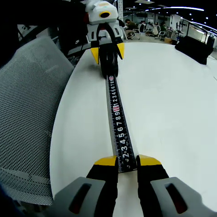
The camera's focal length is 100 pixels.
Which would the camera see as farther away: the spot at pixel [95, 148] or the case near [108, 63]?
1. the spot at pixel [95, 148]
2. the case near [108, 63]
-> 2.
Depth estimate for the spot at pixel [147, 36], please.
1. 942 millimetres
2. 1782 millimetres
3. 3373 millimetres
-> 3.
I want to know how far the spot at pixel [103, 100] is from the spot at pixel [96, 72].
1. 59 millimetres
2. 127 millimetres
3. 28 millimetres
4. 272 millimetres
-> 2.
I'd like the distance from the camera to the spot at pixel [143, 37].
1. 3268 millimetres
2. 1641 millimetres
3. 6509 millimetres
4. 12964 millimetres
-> 1.
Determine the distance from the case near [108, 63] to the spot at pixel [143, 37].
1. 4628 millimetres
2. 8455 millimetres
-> 1.
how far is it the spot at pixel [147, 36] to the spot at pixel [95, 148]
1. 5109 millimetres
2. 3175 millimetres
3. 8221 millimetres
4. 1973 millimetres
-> 1.
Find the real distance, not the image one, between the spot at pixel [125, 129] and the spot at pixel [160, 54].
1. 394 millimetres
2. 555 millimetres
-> 1.
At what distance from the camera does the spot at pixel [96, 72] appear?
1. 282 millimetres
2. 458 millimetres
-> 1.
